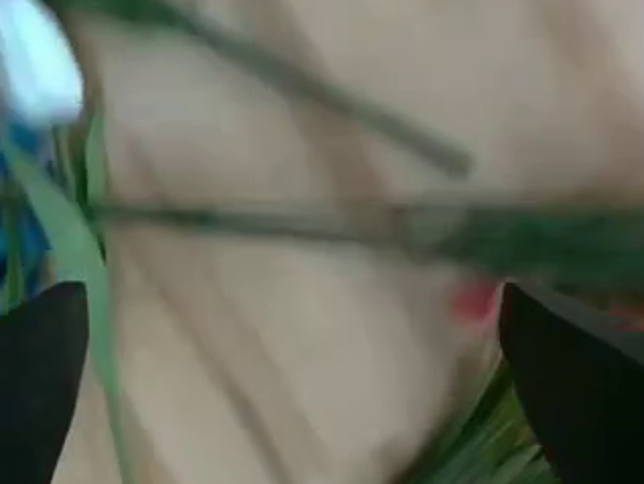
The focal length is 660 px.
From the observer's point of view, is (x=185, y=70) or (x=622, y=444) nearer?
(x=622, y=444)

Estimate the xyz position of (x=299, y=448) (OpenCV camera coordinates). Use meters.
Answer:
(-0.010, 0.083, 0.273)

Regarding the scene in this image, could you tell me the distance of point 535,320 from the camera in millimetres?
101

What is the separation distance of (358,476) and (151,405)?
0.089 meters

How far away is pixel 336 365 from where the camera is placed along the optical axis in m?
0.268

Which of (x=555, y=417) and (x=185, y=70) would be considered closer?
(x=555, y=417)

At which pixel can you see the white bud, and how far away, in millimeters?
[35,47], 210 millimeters

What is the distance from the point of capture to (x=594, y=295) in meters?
0.241

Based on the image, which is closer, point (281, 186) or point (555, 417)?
point (555, 417)

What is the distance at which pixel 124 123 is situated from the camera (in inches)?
9.60

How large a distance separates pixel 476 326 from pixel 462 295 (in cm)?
1.4

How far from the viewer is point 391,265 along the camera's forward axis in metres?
0.264

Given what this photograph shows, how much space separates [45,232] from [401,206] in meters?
0.133

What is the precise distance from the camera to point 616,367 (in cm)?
8.4

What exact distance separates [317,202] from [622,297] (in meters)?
0.111

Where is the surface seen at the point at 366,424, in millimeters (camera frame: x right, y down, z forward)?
(17, 73, 274)

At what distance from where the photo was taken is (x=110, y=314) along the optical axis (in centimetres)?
25.5

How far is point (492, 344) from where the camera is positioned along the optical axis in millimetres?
273
